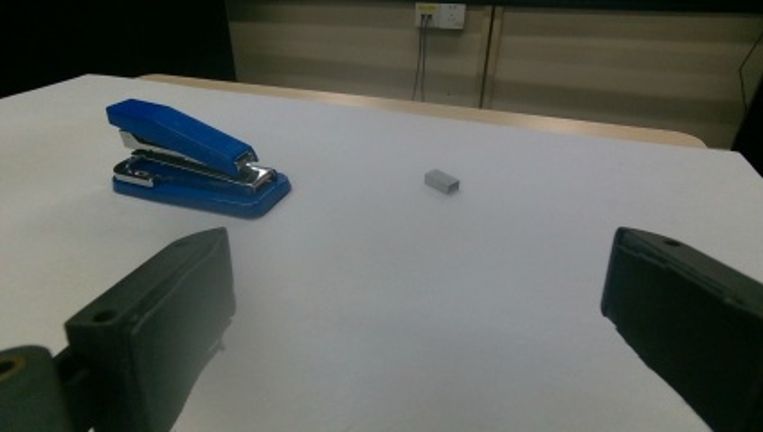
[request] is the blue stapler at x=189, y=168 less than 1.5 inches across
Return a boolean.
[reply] False
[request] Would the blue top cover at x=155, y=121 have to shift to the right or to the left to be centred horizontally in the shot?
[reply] Right.
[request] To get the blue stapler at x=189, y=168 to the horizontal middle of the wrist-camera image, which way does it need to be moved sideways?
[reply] Right.
